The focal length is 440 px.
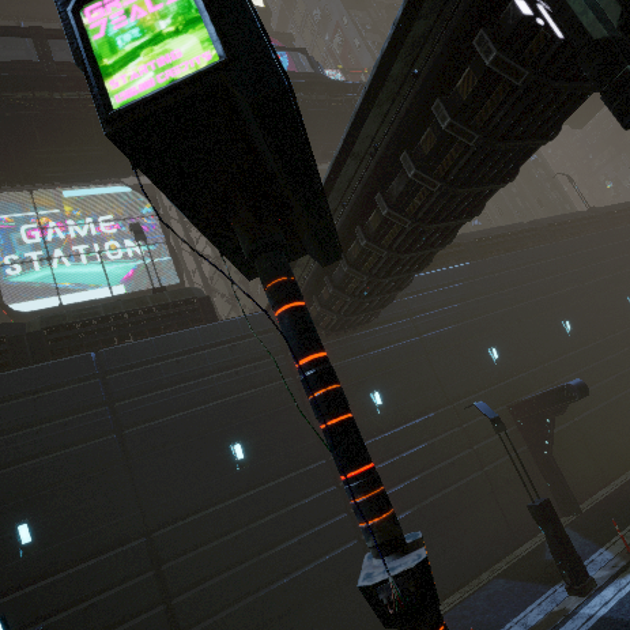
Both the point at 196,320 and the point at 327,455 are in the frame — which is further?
the point at 196,320

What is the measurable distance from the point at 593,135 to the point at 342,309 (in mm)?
75658

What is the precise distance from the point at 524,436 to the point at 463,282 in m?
7.67

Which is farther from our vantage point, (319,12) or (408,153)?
(319,12)

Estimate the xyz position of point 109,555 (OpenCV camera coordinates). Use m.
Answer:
(-5.68, 6.74, 12.10)

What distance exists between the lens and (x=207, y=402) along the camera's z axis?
14.8 metres

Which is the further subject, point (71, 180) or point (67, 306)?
point (67, 306)

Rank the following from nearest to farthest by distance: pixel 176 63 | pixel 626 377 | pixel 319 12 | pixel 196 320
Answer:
pixel 176 63 → pixel 196 320 → pixel 626 377 → pixel 319 12

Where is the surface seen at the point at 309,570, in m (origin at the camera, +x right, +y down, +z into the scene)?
(-0.14, 8.11, 13.31)

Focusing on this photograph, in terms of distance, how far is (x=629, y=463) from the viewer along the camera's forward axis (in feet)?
63.2

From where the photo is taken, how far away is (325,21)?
48860mm

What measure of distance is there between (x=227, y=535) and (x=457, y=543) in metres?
8.37

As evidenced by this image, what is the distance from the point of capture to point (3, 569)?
11.5 m

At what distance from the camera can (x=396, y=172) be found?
1044 centimetres

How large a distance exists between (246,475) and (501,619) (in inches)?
338

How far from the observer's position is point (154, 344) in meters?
15.1

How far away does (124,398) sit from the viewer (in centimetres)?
1414

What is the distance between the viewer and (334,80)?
2526 cm

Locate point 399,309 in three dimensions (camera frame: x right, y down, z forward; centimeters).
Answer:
(374, -19, 1883)

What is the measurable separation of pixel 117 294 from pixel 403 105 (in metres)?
21.8

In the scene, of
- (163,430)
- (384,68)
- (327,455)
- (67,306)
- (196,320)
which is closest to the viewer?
(384,68)

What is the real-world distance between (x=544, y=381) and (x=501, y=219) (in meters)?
25.4

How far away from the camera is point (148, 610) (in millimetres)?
11957
